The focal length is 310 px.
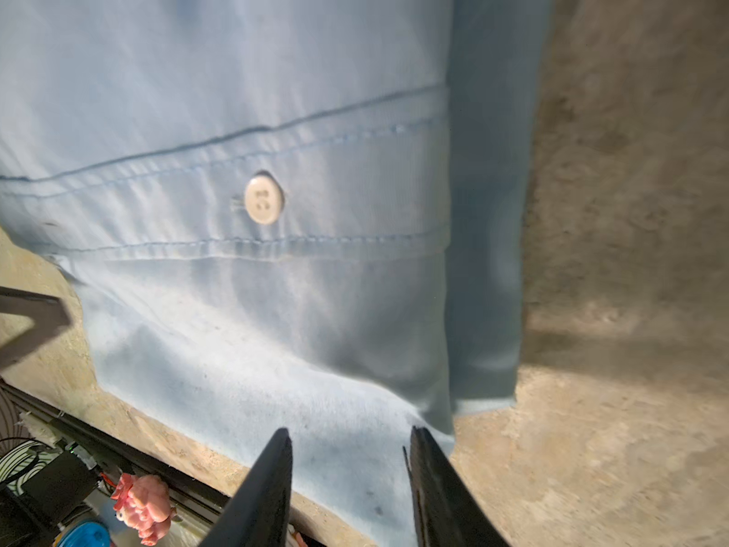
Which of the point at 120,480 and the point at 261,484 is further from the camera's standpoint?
the point at 120,480

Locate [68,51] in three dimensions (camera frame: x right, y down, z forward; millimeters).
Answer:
(-80, -56, 78)

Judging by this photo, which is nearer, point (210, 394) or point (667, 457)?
point (667, 457)

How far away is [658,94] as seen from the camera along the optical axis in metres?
0.067

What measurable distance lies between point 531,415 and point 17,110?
0.201 m

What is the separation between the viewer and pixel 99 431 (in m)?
0.367

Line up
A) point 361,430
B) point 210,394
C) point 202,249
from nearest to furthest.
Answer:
1. point 202,249
2. point 361,430
3. point 210,394

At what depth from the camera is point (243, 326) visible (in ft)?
0.319

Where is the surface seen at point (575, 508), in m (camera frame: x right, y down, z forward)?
(0.079, 0.083, 0.121)

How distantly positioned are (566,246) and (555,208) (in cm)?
1.1

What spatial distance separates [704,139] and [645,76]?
18mm

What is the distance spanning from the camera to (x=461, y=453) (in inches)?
5.21

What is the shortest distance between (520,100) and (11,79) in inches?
5.92

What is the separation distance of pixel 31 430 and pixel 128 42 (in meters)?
0.772

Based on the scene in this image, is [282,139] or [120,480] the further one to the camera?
[120,480]

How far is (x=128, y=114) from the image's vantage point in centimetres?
8.0

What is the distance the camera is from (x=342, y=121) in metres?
0.060

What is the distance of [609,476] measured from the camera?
110 mm

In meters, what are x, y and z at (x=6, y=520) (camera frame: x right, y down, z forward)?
(-0.397, 0.255, 0.321)

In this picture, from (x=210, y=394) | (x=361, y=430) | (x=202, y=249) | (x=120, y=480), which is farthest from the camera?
(x=120, y=480)

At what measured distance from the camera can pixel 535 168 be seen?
8.1cm

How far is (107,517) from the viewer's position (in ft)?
1.924

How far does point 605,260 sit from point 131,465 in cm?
47.5
